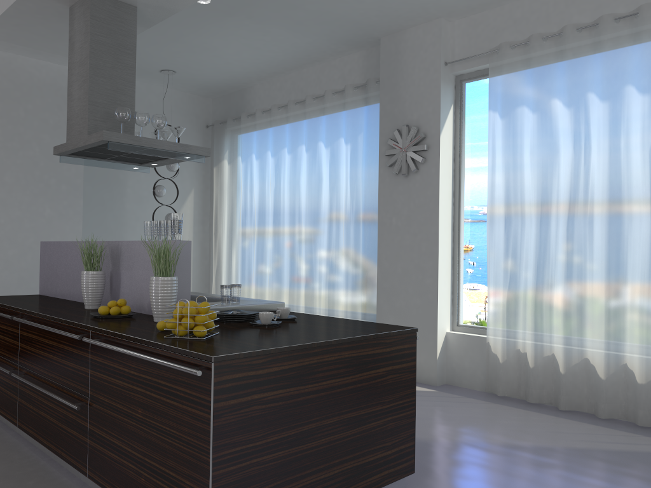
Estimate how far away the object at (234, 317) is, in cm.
317.1
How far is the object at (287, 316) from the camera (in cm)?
325.4
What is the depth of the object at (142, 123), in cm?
441.2
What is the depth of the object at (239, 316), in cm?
317.1
